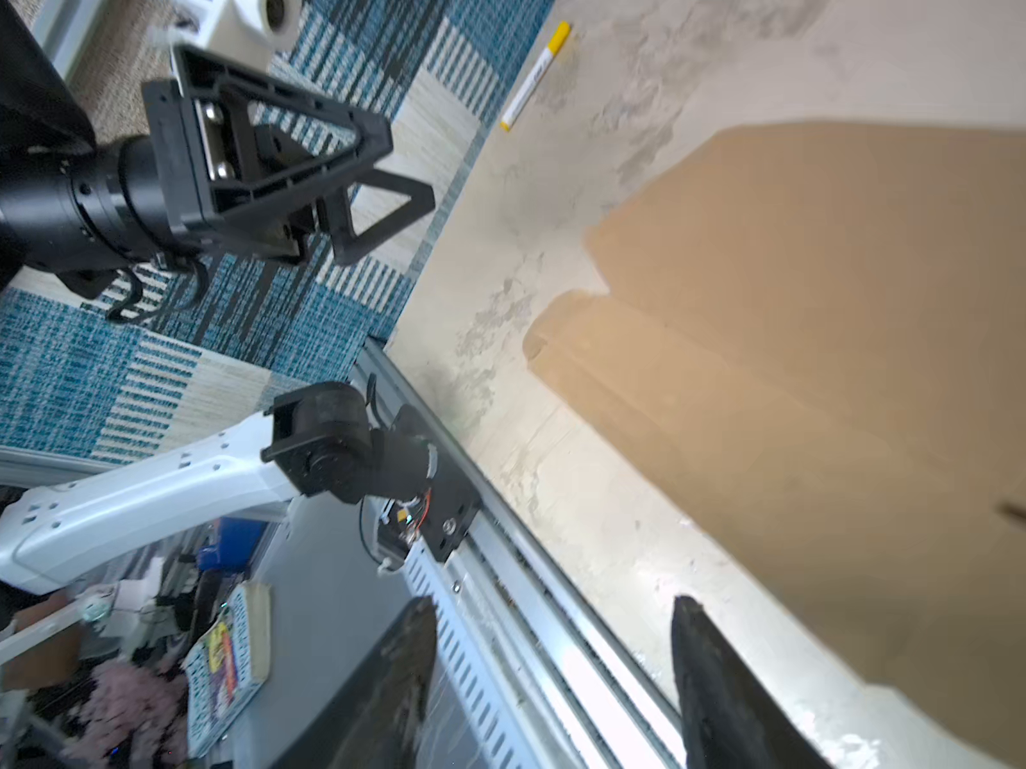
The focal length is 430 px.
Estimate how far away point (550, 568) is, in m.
0.324
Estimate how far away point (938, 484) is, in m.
0.194
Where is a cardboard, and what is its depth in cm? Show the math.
Pixel: (872, 345)
Edges: (849, 124), (849, 663)
Apparent span = 663 - 124 = 539 px
Physical span ≈ 28.3 cm
Distance = focal length * physical span / apparent span = 430 * 28.3 / 539 = 22.6 cm
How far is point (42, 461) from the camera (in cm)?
52.4
